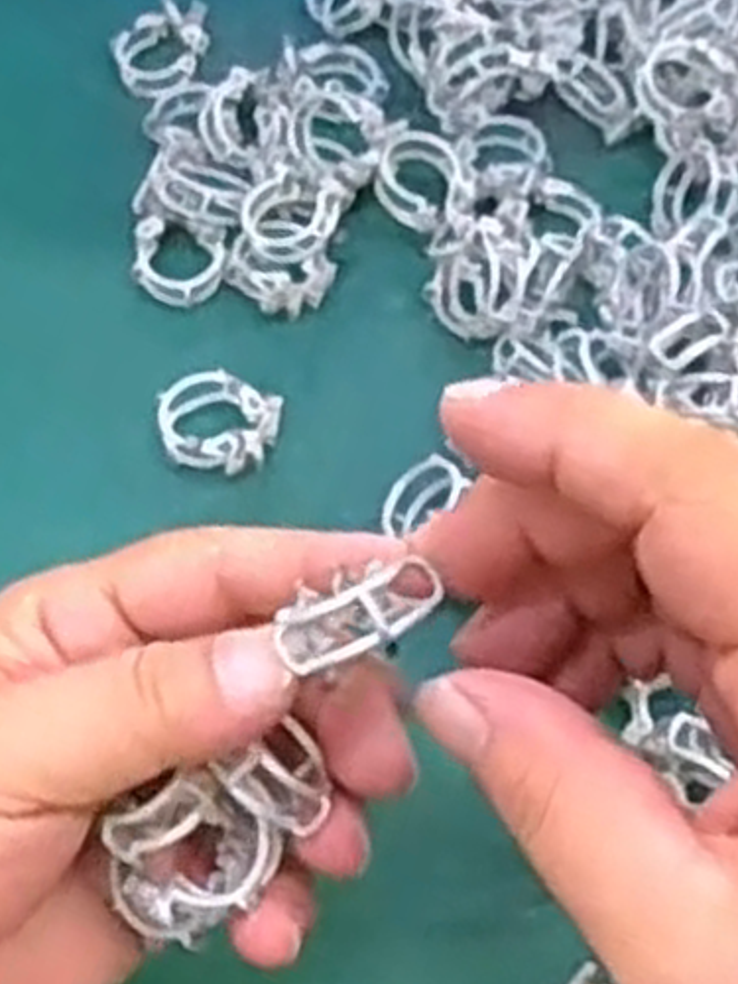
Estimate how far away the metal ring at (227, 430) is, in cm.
38.7
